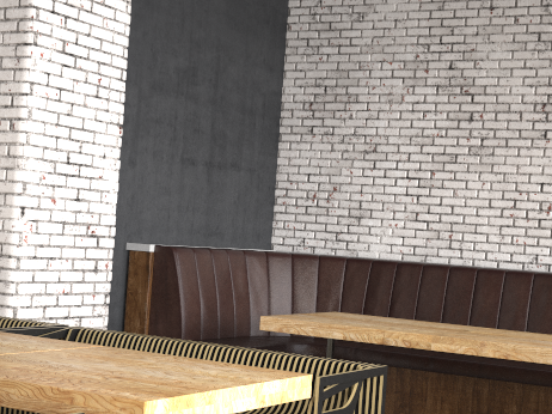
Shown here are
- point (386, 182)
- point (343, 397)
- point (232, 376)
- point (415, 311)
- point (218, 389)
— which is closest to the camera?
point (218, 389)

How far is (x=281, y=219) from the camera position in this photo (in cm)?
922

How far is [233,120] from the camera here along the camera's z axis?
8660 millimetres

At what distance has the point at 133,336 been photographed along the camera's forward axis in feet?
17.5

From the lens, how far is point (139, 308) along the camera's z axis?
750 cm

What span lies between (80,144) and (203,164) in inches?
82.4

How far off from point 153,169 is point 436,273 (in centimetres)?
224

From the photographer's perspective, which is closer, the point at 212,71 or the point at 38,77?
the point at 38,77

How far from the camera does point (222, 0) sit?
845cm

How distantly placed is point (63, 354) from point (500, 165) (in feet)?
16.2

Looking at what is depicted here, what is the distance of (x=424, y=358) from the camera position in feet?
24.2

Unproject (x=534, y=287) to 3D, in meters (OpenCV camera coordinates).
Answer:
(1.87, 0.58, 7.53)

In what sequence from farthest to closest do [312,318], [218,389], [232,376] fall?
[312,318], [232,376], [218,389]

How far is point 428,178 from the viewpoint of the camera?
28.0ft

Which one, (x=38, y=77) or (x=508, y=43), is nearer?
(x=38, y=77)

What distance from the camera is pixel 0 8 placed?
6089mm

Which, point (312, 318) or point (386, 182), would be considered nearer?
point (312, 318)

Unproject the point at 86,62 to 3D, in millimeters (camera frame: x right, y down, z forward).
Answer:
(-1102, -841, 6330)

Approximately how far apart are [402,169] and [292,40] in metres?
1.57

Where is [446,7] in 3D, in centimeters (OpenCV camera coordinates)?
(138, -161, 854)

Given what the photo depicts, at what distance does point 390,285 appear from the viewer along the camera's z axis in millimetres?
8102

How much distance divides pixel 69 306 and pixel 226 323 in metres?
1.73

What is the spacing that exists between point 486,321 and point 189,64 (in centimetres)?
295
